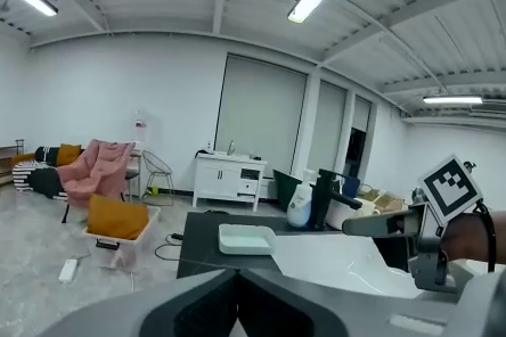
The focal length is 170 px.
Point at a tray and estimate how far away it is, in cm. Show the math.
Location: (244, 238)
Edge pixels: (217, 238), (273, 241)
Apparent span = √((273 − 217)² + (241 − 238)²) = 56 px
Actual span ≈ 12.8 cm
Distance from the camera = focal length × actual span ÷ apparent span = 170 × 12.8 ÷ 56 = 38.9 cm
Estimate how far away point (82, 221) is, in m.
1.480
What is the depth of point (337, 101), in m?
3.091
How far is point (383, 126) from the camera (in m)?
3.225
